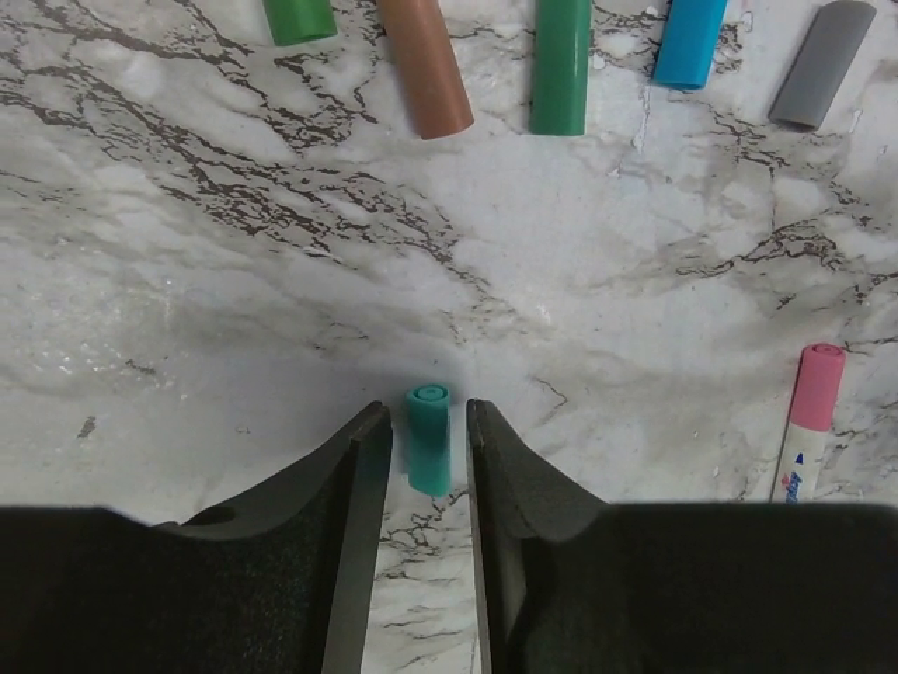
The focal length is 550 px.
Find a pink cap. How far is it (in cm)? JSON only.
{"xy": [821, 365], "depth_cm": 18.9}
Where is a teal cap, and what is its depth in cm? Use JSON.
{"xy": [428, 403], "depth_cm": 14.7}
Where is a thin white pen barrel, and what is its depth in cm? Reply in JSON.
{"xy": [803, 445], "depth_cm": 20.2}
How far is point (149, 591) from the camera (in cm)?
3.8
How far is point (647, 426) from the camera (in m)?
0.185
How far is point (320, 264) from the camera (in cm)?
13.1
